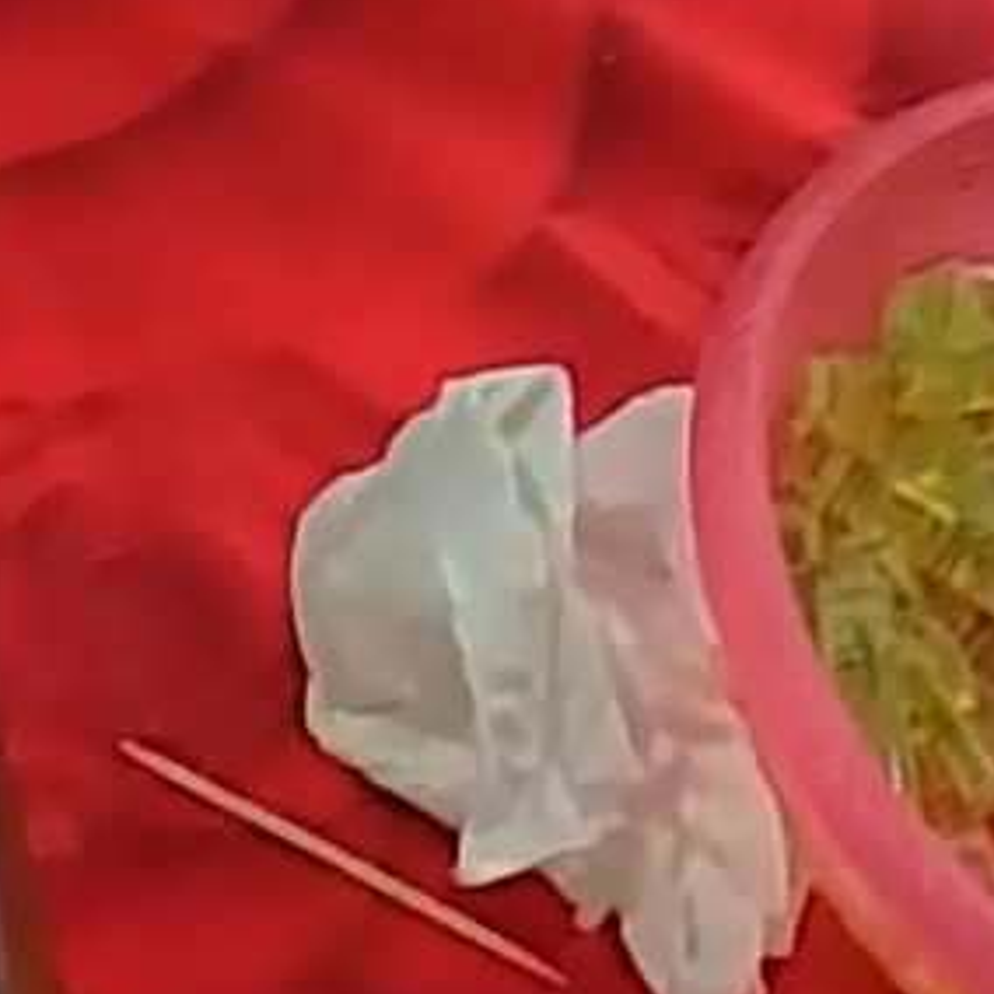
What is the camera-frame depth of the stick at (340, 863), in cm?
31.8
